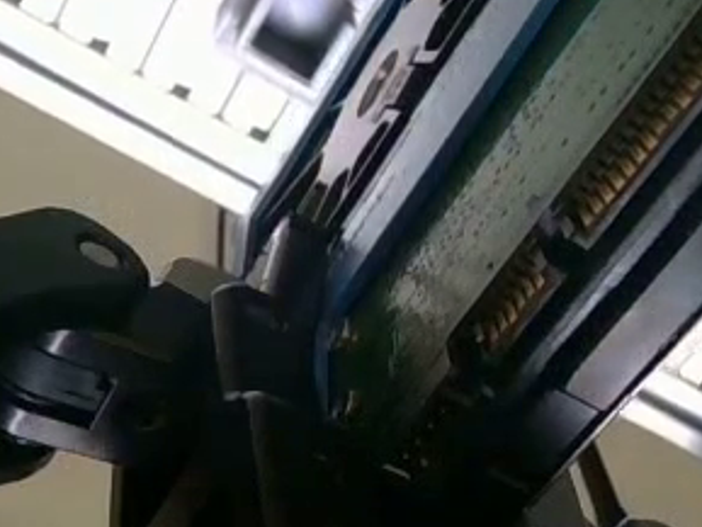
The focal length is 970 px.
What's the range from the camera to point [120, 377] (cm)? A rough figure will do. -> About 11 centimetres.
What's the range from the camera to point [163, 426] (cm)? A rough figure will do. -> About 11 centimetres.
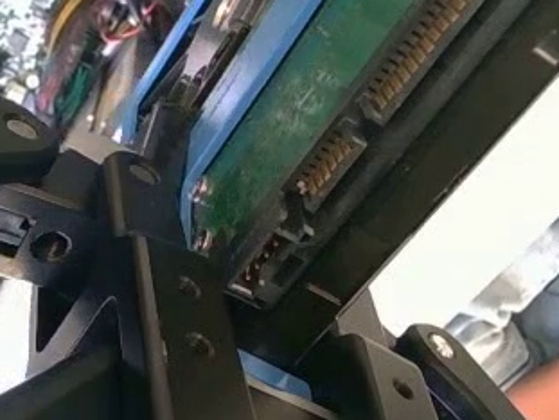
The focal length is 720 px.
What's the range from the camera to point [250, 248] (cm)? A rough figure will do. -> About 11 centimetres.
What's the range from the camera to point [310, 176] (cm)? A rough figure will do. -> About 10 centimetres.
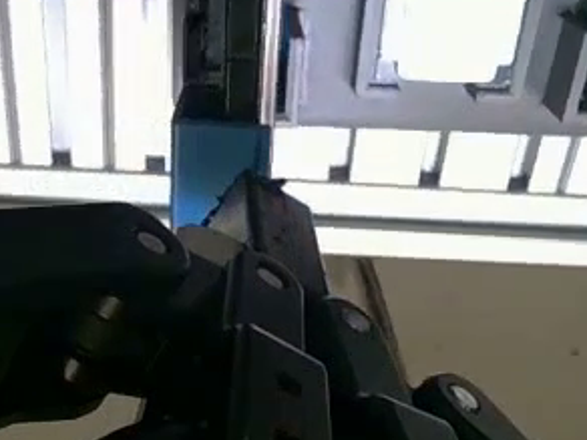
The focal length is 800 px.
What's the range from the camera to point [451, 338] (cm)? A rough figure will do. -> About 138 centimetres.
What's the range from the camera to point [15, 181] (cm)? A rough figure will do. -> About 34 centimetres.
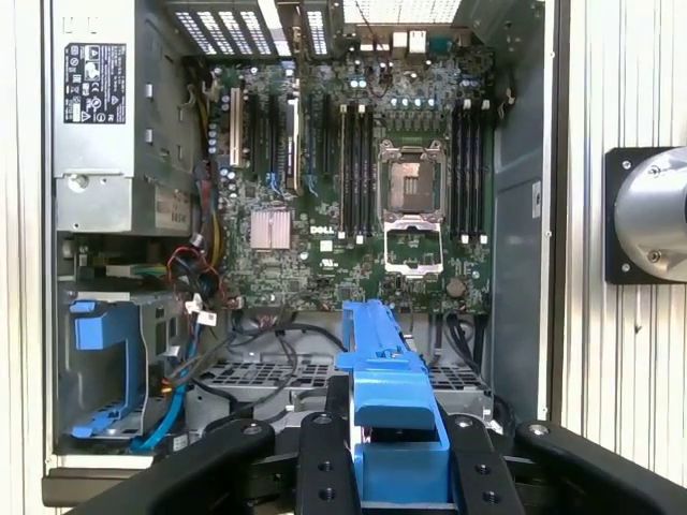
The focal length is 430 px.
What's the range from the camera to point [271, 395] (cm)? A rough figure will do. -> About 41 centimetres.
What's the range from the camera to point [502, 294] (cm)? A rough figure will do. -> About 45 centimetres.
